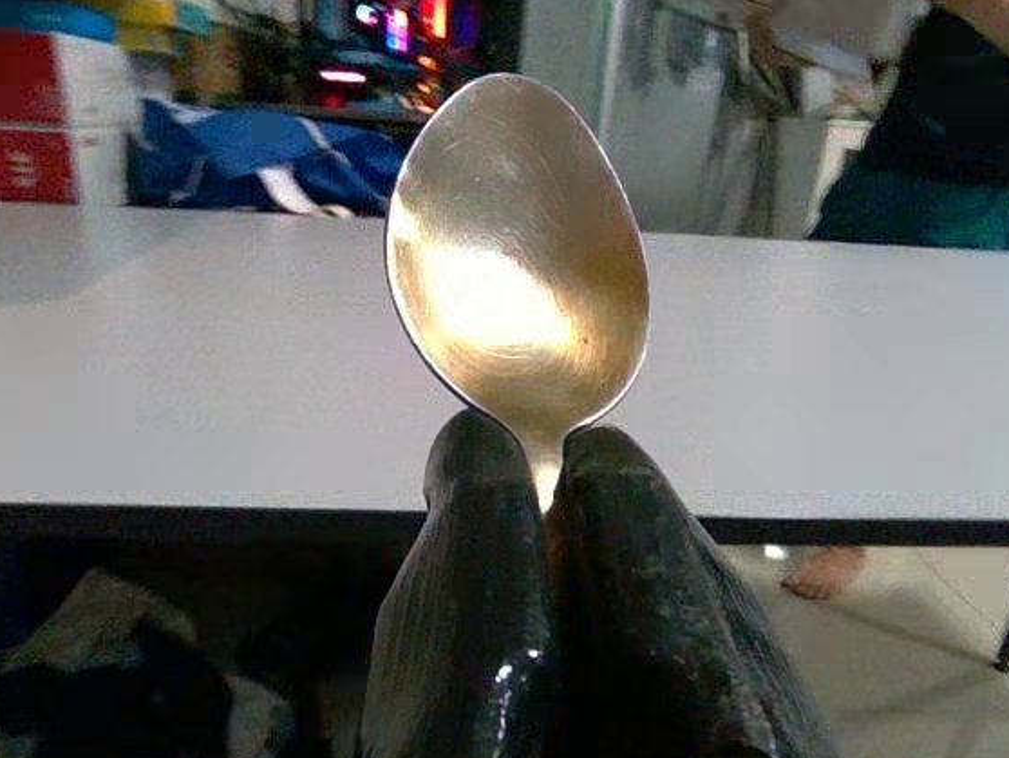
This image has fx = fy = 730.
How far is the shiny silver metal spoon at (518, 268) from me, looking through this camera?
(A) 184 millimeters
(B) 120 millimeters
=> (B) 120 millimeters
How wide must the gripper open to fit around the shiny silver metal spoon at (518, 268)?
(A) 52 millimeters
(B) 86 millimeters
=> (A) 52 millimeters
